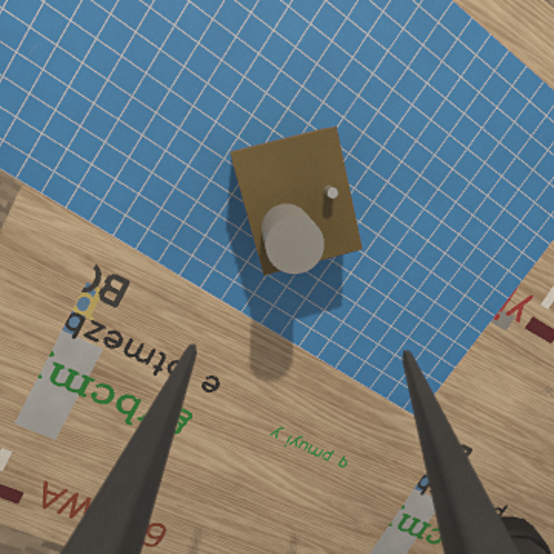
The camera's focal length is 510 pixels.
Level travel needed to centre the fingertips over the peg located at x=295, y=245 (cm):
1.4
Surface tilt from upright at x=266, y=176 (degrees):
90
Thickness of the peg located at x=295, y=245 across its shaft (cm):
3.0
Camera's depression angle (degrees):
75
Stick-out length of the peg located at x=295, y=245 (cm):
5.3
